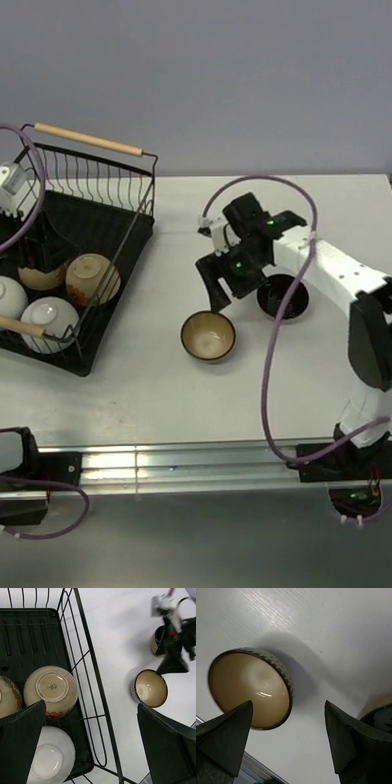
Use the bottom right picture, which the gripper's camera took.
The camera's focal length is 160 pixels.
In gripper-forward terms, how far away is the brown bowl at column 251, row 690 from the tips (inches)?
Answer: about 2.8 in
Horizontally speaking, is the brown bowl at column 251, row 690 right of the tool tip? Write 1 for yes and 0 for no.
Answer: 0
